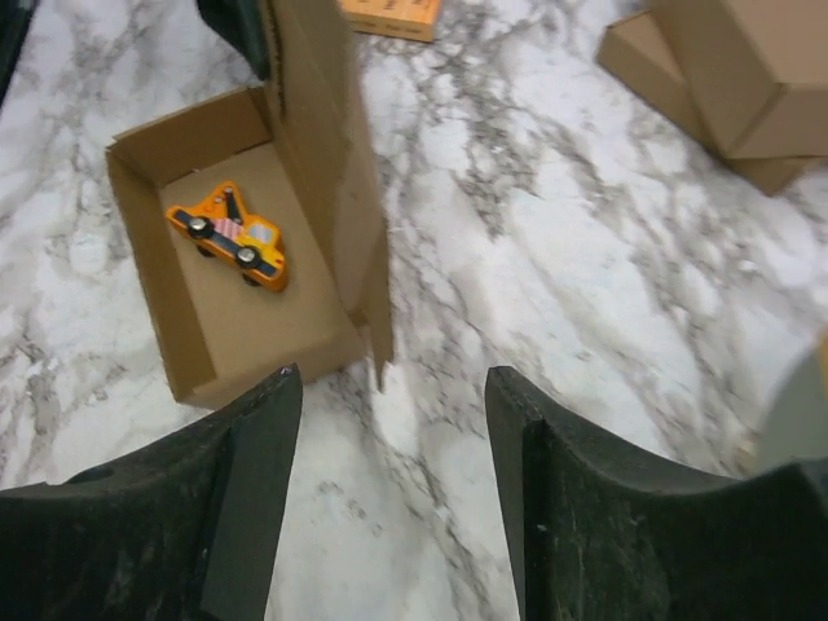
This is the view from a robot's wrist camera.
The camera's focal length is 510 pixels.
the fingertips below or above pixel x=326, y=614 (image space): above
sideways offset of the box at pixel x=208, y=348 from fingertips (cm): 12.2 to the left
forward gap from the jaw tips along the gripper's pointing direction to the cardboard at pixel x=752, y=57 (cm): 26.2
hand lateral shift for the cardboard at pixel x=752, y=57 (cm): 23.6 to the right
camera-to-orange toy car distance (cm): 32.8
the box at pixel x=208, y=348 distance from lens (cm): 31.8
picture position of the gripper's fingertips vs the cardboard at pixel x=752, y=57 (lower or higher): lower
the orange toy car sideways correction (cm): 11.7 to the left
